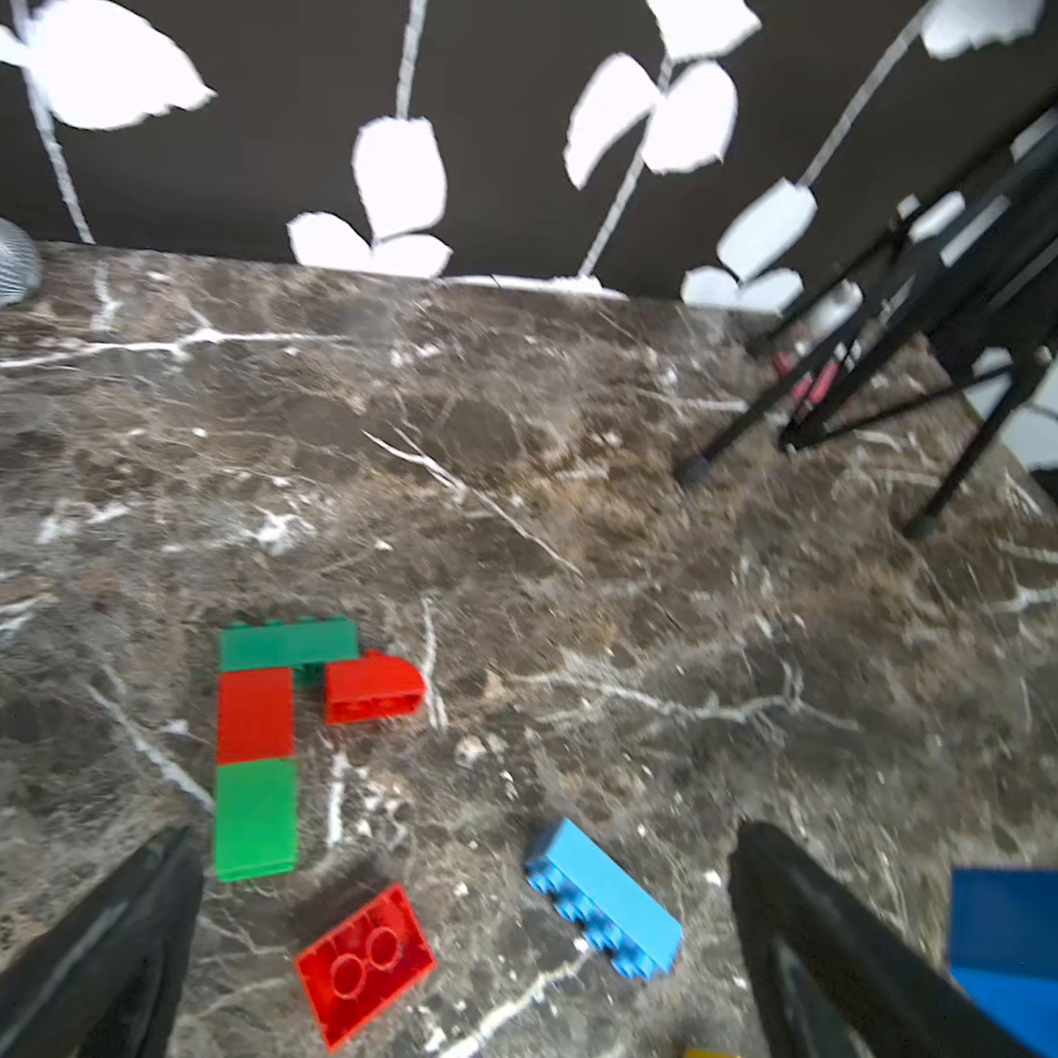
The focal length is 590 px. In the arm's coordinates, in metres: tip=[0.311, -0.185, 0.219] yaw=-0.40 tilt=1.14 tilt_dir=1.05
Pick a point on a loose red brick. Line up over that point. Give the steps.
Loose red brick: at (367, 963)
Spot straight below the gripper: (338, 941)
Error right in the image ~ 0.013 m
Error up in the image ~ -0.007 m
Image right, in the arm's axes = (cos(yaw), sin(yaw)) = (cos(-0.40), sin(-0.40)) = (0.921, -0.389)
Image up, in the arm's axes = (-sin(yaw), cos(yaw)) = (0.389, 0.921)
Move = error right * image right + error up * image up = 0.013 * (0.921, -0.389) + (-0.007) * (0.389, 0.921) = (0.009, -0.012) m
New position = tip + move = (0.311, -0.185) + (0.009, -0.012) = (0.320, -0.197) m
Distance to move = sqrt(0.009**2 + (-0.012)**2) = 0.015 m
Already lined up (within 0.02 m)? 0.015 < 0.02, so yes
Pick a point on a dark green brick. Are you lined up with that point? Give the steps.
Dark green brick: at (287, 641)
Spot straight below the gripper: (338, 941)
Error right in the image ~ -0.039 m
Error up in the image ~ 0.110 m
Image right, in the arm's axes = (cos(yaw), sin(yaw)) = (cos(-0.40), sin(-0.40)) = (0.921, -0.389)
Image up, in the arm's axes = (-sin(yaw), cos(yaw)) = (0.389, 0.921)
Move = error right * image right + error up * image up = -0.039 * (0.921, -0.389) + 0.110 * (0.389, 0.921) = (0.007, 0.116) m
New position = tip + move = (0.311, -0.185) + (0.007, 0.116) = (0.318, -0.069) m
Distance to move = sqrt(0.007**2 + 0.116**2) = 0.116 m
Lined up (within 0.02 m)? 0.116 >= 0.02, so no
